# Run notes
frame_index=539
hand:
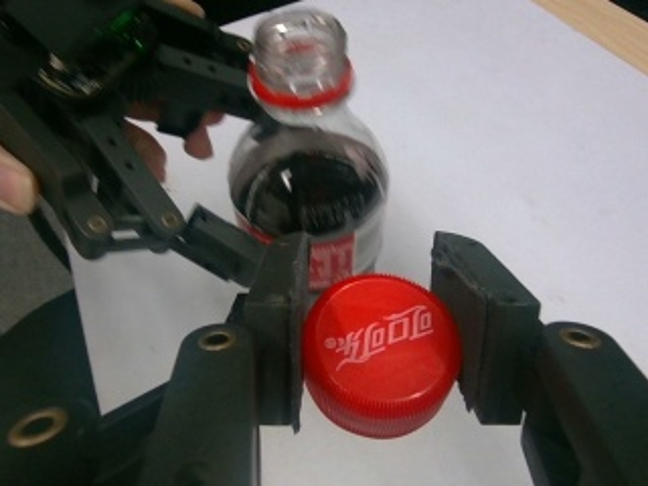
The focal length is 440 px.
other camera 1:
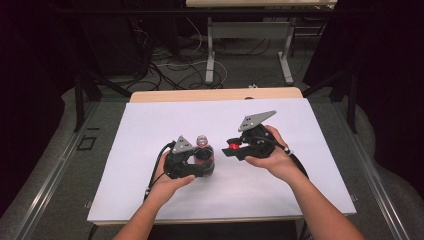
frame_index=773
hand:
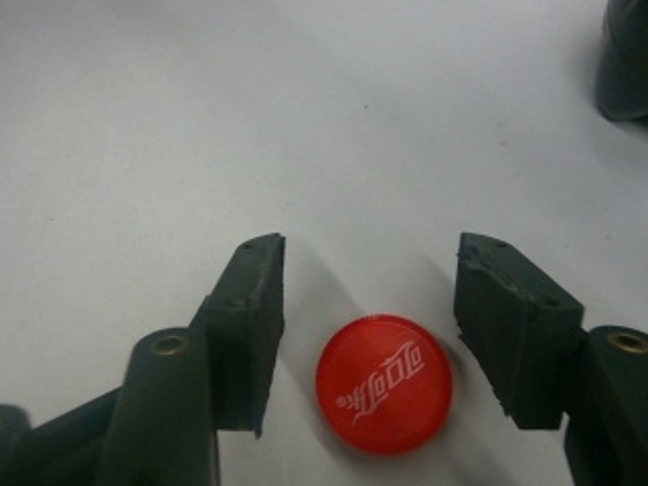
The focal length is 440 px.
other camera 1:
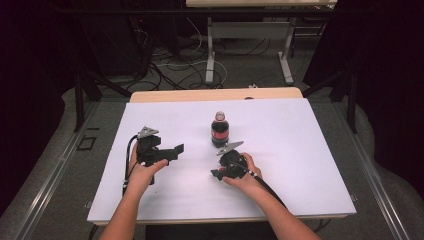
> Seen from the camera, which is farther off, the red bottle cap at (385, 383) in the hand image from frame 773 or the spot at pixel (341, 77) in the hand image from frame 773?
Of the red bottle cap at (385, 383) in the hand image from frame 773 and the spot at pixel (341, 77) in the hand image from frame 773, the camera is farther from the spot at pixel (341, 77) in the hand image from frame 773.
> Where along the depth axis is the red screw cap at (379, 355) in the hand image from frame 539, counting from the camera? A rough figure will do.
From the look of it, the red screw cap at (379, 355) in the hand image from frame 539 is 8 centimetres from the camera.
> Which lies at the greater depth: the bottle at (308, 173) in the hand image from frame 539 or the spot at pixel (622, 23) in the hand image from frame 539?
Comparing how far the bottle at (308, 173) in the hand image from frame 539 and the spot at pixel (622, 23) in the hand image from frame 539 are from the camera, the farther is the spot at pixel (622, 23) in the hand image from frame 539.
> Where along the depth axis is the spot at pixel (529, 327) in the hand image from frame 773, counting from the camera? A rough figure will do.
The spot at pixel (529, 327) in the hand image from frame 773 appears at a camera distance of 7 centimetres.
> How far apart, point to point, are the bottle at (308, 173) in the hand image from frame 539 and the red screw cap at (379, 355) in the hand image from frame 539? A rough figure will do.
The straight-line distance between the bottle at (308, 173) in the hand image from frame 539 and the red screw cap at (379, 355) in the hand image from frame 539 is 8 centimetres.
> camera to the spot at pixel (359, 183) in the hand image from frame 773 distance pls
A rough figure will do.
Along the camera's viewing axis, the spot at pixel (359, 183) in the hand image from frame 773 is 13 centimetres out.
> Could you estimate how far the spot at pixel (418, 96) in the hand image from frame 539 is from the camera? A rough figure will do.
Measured from the camera, the spot at pixel (418, 96) in the hand image from frame 539 is 39 centimetres away.
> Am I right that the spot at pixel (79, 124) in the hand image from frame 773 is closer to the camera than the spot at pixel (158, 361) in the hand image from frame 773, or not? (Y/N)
N.
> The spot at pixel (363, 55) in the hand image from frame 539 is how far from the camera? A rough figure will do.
The spot at pixel (363, 55) in the hand image from frame 539 is at a depth of 43 centimetres.
